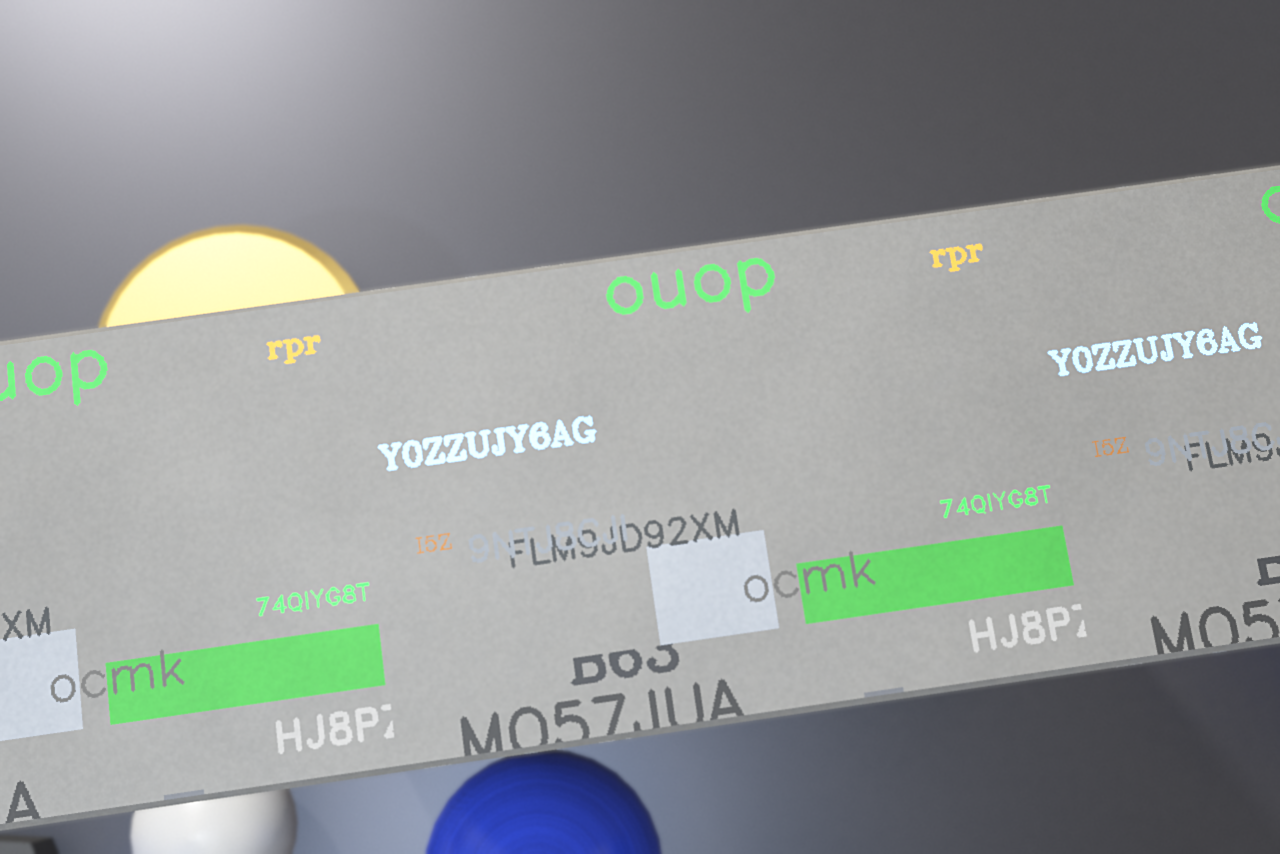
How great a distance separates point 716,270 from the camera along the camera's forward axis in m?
0.181

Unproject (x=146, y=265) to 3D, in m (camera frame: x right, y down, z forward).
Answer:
(-0.147, -0.048, 0.437)

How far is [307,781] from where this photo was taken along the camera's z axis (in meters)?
0.170

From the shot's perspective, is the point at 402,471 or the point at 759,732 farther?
the point at 759,732

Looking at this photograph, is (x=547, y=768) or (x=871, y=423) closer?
(x=871, y=423)

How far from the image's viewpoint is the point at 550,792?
38.8cm

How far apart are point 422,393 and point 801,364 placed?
46 millimetres

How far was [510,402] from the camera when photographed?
0.178 meters

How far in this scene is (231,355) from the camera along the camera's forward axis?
179 millimetres

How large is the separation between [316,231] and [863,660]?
0.341 m

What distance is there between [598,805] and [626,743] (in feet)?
0.189

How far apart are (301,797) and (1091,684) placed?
0.799 feet

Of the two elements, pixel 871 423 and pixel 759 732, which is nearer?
pixel 871 423

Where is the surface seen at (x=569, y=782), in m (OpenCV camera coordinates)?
(-0.019, 0.095, 0.392)

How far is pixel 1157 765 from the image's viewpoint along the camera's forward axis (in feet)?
1.462

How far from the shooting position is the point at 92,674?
0.565ft

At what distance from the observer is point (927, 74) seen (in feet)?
1.587

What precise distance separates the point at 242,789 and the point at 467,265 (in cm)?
31.7

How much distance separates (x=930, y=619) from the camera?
6.83 inches

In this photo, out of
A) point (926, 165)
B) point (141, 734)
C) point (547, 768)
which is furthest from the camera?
point (926, 165)

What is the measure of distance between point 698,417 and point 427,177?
320 mm

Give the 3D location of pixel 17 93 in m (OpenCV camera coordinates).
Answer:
(-0.205, -0.110, 0.482)

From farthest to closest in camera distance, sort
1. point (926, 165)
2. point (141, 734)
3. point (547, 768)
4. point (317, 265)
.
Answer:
point (926, 165)
point (317, 265)
point (547, 768)
point (141, 734)
